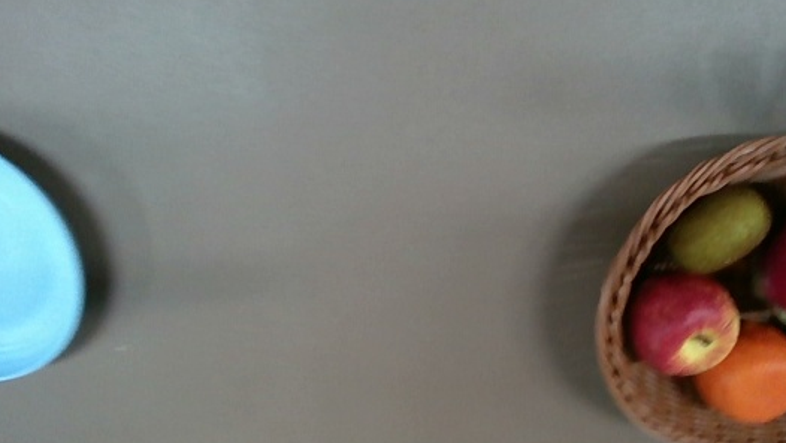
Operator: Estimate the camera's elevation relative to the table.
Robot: 42 centimeters
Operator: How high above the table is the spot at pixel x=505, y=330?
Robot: 0 centimeters
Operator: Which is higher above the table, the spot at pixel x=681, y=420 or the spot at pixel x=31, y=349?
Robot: The spot at pixel x=681, y=420
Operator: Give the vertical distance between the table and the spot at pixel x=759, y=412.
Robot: 8 centimeters
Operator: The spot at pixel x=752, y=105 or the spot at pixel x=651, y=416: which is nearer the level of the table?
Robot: The spot at pixel x=752, y=105
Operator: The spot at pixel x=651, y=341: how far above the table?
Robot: 7 centimeters
